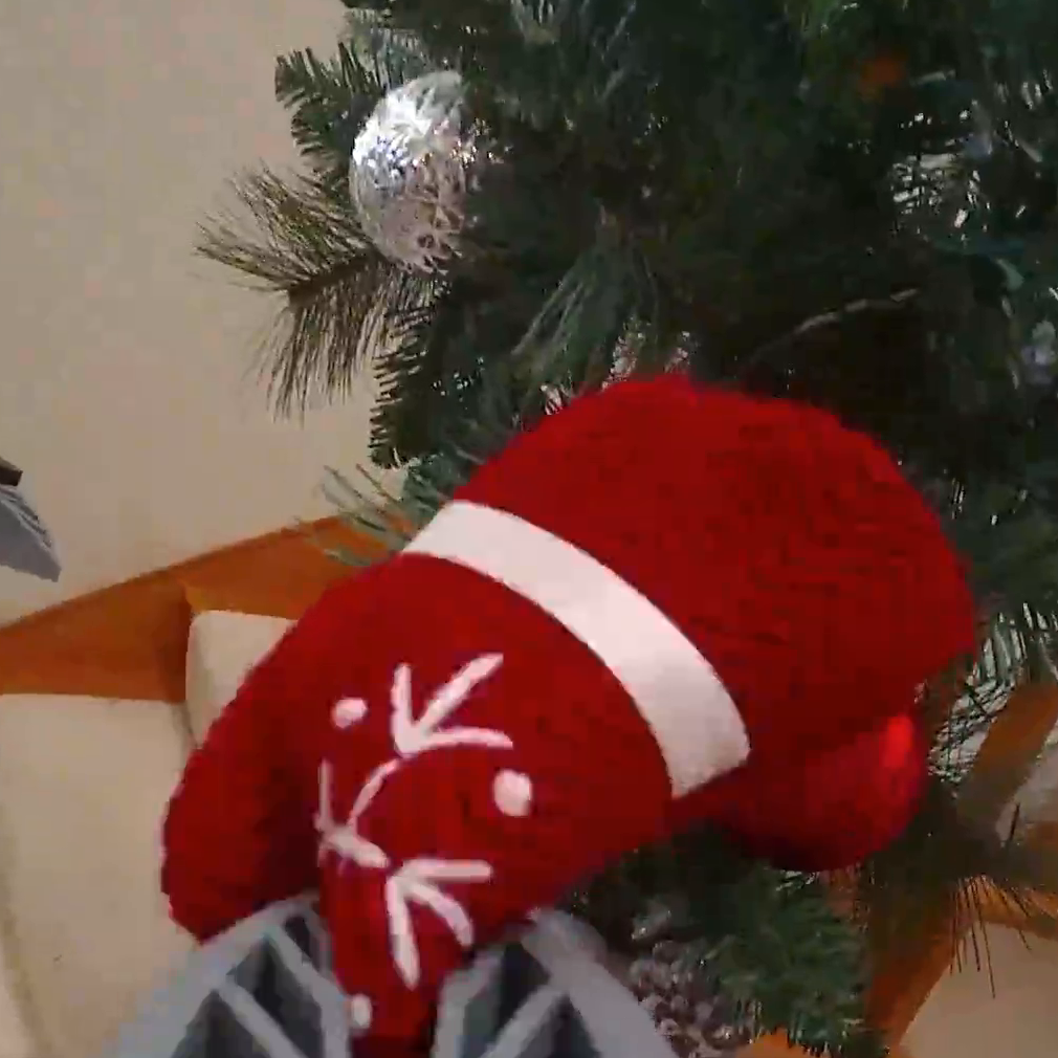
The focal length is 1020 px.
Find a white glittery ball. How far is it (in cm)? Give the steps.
Position in the image: (417, 146)
Opposite edges: (394, 262), (431, 73)
Span in pixels = √((431 − 394)² + (262 − 73)²) = 193 px
Real span ≈ 6.9 cm
Depth = focal length × real span ÷ span in pixels = 1020 × 6.9 ÷ 193 = 36.5 cm
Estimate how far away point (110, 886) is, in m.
1.43
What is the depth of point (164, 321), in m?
1.62
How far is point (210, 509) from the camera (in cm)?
183.1
